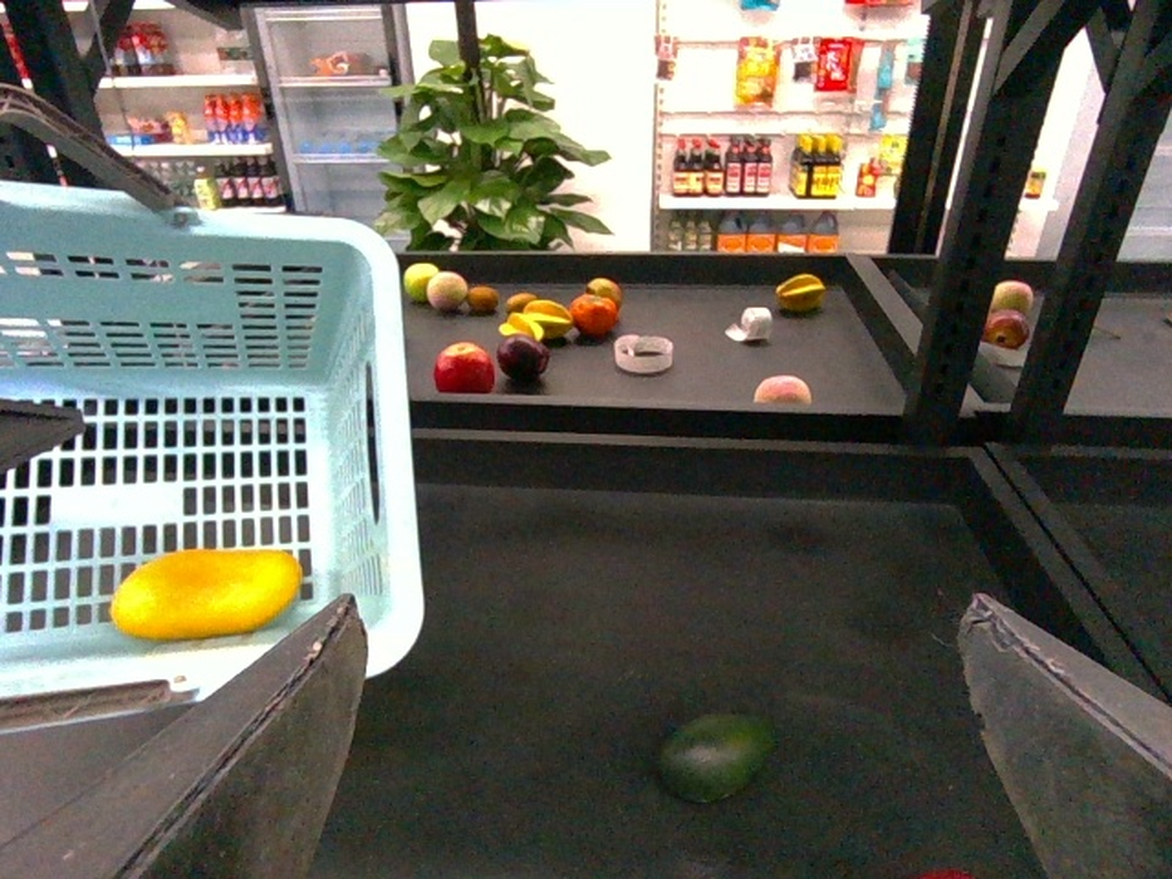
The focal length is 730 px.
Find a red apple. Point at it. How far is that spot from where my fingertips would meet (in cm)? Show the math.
Where the fingertips would meet: at (644, 611), depth ≈ 10.0 cm
Red apple: at (466, 370), depth ≈ 113.7 cm
Ahead = object depth − fingertip depth = 113.7 − 10.0 = 103.7 cm
Right of the fingertips ≈ -19.6 cm
Down from the fingertips ≈ -14.2 cm
Total distance = √(ahead² + right² + down²) = √(103.7² + (-19.6)² + (-14.2)²) = 106.5 cm
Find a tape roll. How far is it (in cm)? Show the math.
Position in the image: (645, 356)
Edges: (616, 355), (672, 355)
Size in pixels = 672 − 616 = 56 px
Actual size ≈ 9.6 cm
Distance = focal length × actual size / size in pixels = 730 × 9.6 / 56 = 125.1 cm
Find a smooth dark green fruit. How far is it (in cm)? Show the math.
Position in the image: (715, 755)
Edges: (660, 758), (766, 758)
Size in pixels = 766 − 660 = 106 px
Actual size ≈ 7.9 cm
Distance = focal length × actual size / size in pixels = 730 × 7.9 / 106 = 54.4 cm
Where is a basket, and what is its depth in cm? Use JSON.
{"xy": [226, 348], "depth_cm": 51.5}
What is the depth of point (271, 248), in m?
0.422
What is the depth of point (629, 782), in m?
0.561
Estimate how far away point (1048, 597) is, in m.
0.671
